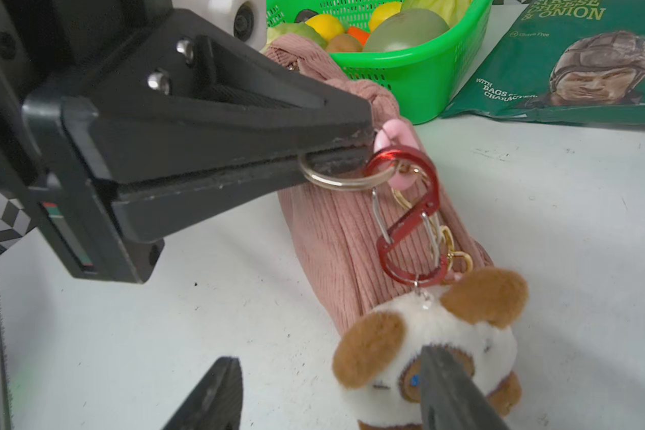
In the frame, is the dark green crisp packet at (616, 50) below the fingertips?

no

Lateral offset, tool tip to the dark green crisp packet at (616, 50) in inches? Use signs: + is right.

9.9

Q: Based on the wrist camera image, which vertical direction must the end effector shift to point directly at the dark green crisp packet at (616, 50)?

up

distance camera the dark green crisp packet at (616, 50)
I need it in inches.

11.1

